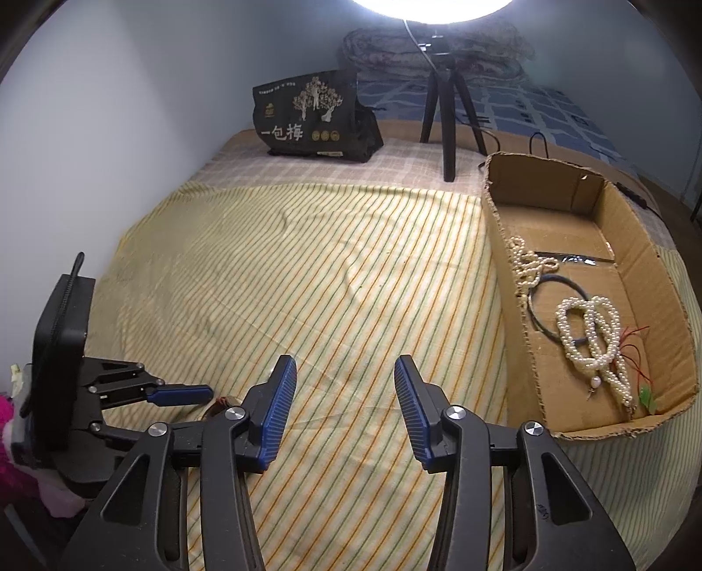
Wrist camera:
Q: How far away does the point at x=411, y=505 sit from the point where this was shot?
A: The camera is 12.6 cm from the point at x=411, y=505.
Q: Identify the one closer to the camera: the point at x=122, y=373 or the point at x=441, y=218.
A: Looks like the point at x=122, y=373.
Q: how far is it the point at x=411, y=505 to the point at x=324, y=227
A: About 27.3 cm.
